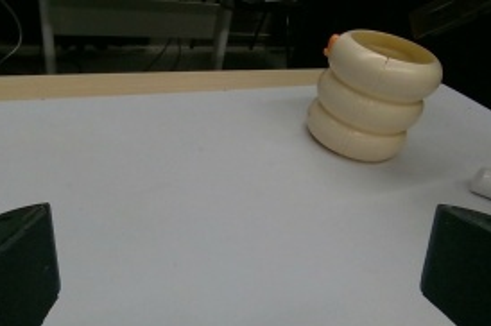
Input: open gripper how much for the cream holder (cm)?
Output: 9.7
